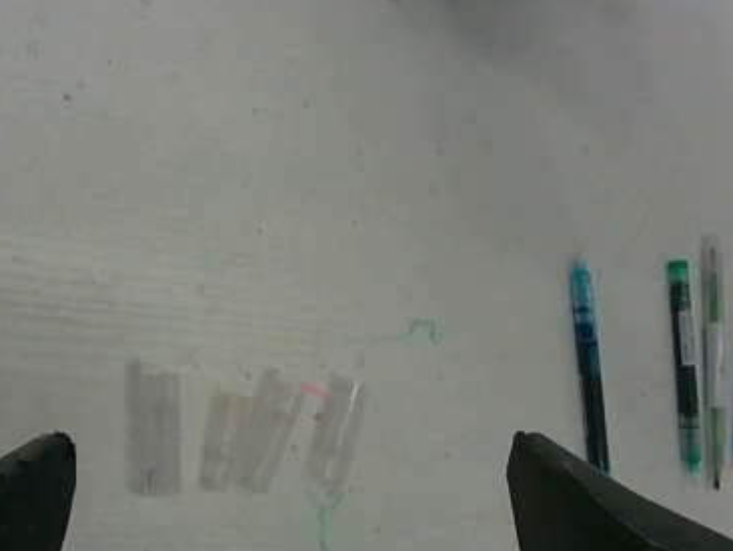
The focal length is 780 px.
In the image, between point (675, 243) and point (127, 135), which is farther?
point (675, 243)

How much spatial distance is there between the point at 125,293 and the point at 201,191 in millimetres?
48

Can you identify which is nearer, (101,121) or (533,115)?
(101,121)

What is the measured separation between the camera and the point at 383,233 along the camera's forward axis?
329mm

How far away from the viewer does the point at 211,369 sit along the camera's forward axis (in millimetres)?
275

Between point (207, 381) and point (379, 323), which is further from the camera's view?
point (379, 323)

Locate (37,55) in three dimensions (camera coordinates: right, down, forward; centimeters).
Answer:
(-10.9, -7.3, 25.9)

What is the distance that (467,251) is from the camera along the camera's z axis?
355 mm

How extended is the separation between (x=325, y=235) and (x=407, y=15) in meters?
0.115

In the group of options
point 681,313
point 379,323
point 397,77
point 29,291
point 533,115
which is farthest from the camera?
point 681,313

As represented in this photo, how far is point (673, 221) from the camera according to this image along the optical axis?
44.9cm

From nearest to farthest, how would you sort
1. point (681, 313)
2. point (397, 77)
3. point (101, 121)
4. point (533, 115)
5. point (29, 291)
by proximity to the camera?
point (29, 291), point (101, 121), point (397, 77), point (533, 115), point (681, 313)

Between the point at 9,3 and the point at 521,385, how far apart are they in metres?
0.258

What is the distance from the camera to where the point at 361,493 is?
303 mm

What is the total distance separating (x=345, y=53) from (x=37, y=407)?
0.189 metres

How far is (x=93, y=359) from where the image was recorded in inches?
9.94

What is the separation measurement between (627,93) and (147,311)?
30.5 centimetres

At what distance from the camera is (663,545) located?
91 mm

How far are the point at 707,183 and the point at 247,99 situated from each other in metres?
0.305

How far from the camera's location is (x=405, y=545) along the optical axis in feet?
1.019

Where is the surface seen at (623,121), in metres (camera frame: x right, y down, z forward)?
(0.141, -0.084, 0.437)

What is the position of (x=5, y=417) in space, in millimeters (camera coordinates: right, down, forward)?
(-111, 44, 234)

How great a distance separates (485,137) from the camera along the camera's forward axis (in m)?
0.373
